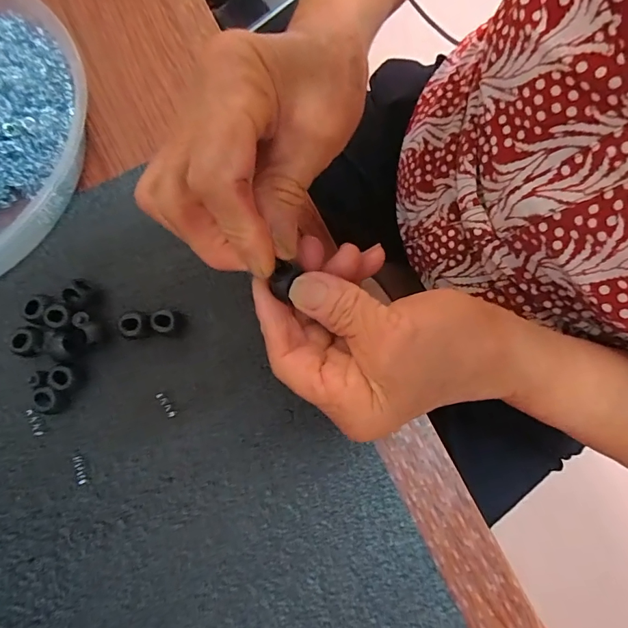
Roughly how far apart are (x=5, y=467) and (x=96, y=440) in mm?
54

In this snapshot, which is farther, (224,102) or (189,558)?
(189,558)

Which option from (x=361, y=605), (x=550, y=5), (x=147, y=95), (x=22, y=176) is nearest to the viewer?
(x=550, y=5)

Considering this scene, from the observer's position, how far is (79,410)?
0.247 meters

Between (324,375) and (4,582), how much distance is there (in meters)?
0.226

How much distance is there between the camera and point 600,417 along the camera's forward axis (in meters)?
0.210

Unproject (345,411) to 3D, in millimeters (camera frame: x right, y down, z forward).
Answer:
(13, 41, 174)

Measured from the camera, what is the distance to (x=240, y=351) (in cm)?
25.6

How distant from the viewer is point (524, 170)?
0.242 m

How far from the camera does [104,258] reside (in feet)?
0.856

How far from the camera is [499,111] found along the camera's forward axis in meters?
0.251

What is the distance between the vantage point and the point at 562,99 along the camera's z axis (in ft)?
0.693

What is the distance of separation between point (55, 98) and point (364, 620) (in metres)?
0.355

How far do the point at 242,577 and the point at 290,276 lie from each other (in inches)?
6.87

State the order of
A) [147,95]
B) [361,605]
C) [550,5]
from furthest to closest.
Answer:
1. [147,95]
2. [361,605]
3. [550,5]

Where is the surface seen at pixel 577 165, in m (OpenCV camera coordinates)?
(0.139, -0.078, 0.220)

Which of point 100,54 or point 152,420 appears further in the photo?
point 100,54

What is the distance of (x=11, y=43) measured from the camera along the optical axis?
256 millimetres

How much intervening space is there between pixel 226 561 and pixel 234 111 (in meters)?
0.230

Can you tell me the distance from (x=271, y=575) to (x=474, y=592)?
0.394 ft

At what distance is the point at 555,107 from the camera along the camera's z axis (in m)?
0.215

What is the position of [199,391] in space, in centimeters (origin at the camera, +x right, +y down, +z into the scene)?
(-6.9, 4.7, 25.1)
